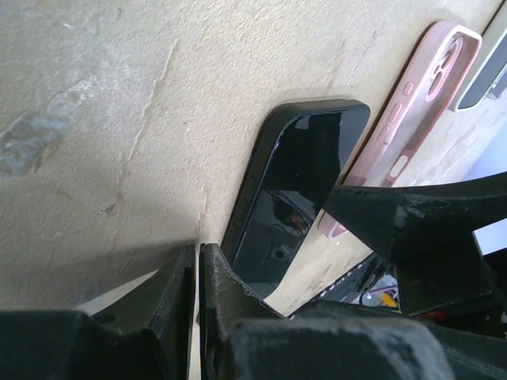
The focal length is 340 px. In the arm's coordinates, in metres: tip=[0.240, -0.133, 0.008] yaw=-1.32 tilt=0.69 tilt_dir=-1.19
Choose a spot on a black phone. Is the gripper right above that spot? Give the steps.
Black phone: at (313, 130)
Where the gripper would land: (192, 244)
Offset right in the image ≈ 0.055 m
Offset up in the image ≈ 0.043 m
Image right, in the arm's axes = (cos(yaw), sin(yaw)) = (cos(-1.32), sin(-1.32)) = (0.248, -0.969)
Image up, in the arm's axes = (-sin(yaw), cos(yaw)) = (0.969, 0.248)
Move = offset right × image right + offset up × image up = 0.055 × (0.248, -0.969) + 0.043 × (0.969, 0.248) = (0.055, -0.043) m
New position = tip + move = (0.240, -0.133) + (0.055, -0.043) = (0.295, -0.176) m
Length of the move = √(0.055² + (-0.043)²) = 0.070 m
Lined up (within 0.02 m)? 0.070 ≥ 0.02, so no
